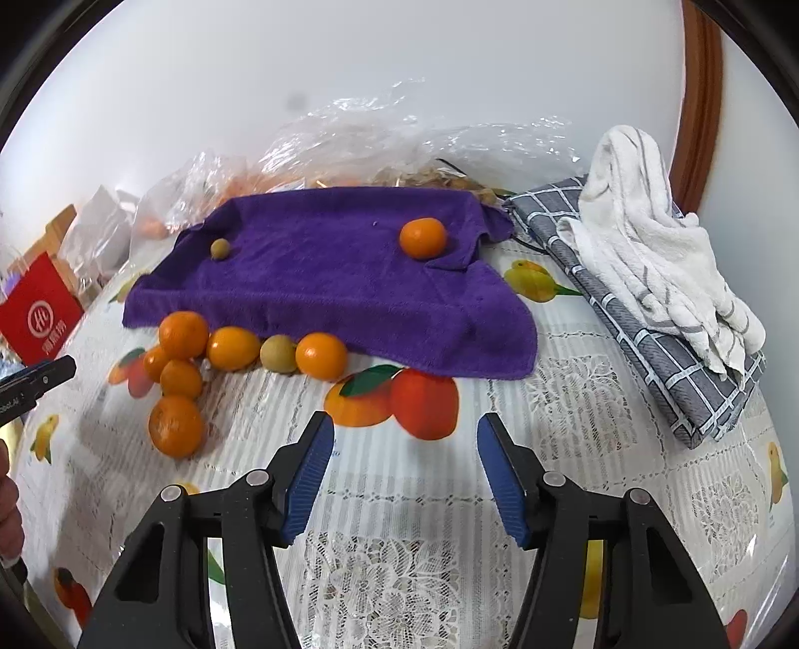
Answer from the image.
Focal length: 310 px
If one sentence says the white striped towel near (649, 250) is not left of centre and another says the white striped towel near (649, 250) is not right of centre, which sentence is wrong, the second or the first?
Options: the second | the first
Answer: the second
If the picture were gradually cropped from its right side, which of the small olive-coloured fruit near (220, 248) or the single orange near (422, 237) would survive longer?
Options: the single orange | the small olive-coloured fruit
Answer: the small olive-coloured fruit
To narrow the gap between the small greenish-brown fruit near (278, 353) and the single orange near (422, 237) by nudging only the single orange near (422, 237), which side of the single orange near (422, 237) do you touch, left or right, in the camera's view?
Options: left | right
Answer: right
